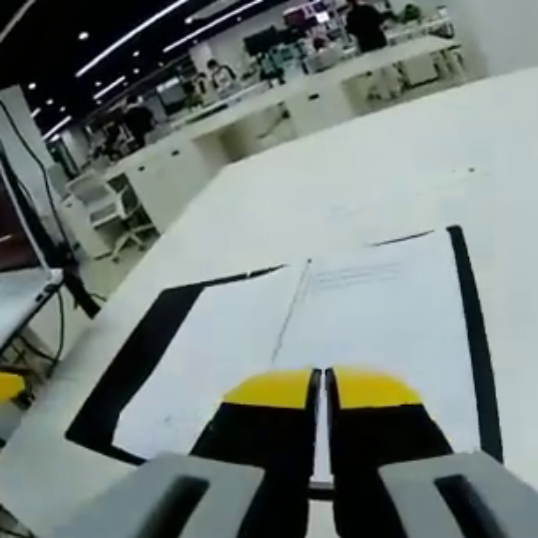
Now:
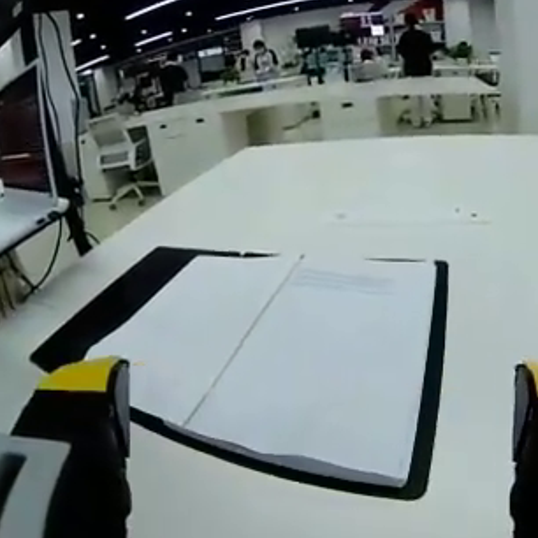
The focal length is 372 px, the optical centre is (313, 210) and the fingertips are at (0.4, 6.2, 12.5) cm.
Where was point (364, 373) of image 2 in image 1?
[407, 364]
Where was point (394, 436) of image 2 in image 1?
[457, 422]
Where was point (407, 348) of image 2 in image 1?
[444, 323]
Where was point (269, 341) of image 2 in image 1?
[301, 358]
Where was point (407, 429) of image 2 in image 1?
[468, 411]
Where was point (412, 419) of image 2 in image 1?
[470, 398]
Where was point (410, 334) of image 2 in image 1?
[443, 308]
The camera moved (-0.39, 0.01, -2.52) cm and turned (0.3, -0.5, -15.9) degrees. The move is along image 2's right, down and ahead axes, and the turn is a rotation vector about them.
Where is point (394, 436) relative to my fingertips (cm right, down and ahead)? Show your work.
In image 1: (457, 422)
Lens distortion: too large to triangulate
Depth ≈ 23.7 cm
Right of the camera ≈ 6.1 cm
Down from the camera ≈ 17.0 cm
From the fingertips = (right, down, depth) − fingertips = (6.1, 17.0, 23.7) − (0.4, 6.2, 12.5) = (5.7, 10.8, 11.2) cm
Between the fingers? no
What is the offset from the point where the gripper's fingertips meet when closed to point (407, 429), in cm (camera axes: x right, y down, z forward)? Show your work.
In image 1: (468, 411)
Lens distortion: too large to triangulate
Depth ≈ 24.1 cm
Right of the camera ≈ 7.1 cm
Down from the camera ≈ 16.7 cm
From the fingertips = (right, down, depth) − fingertips = (7.1, 16.7, 24.1) − (0.4, 6.2, 12.5) = (6.7, 10.5, 11.6) cm
Between the fingers? no
